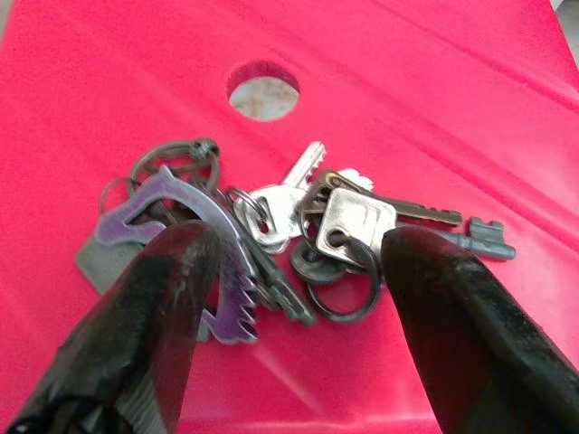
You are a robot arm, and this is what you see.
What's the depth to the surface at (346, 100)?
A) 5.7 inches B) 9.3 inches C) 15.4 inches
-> A
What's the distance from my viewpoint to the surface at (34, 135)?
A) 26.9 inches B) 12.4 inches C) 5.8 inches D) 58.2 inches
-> C
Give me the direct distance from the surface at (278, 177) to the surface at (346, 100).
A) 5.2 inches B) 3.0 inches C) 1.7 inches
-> C
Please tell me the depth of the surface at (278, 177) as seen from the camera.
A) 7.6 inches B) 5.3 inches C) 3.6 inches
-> B
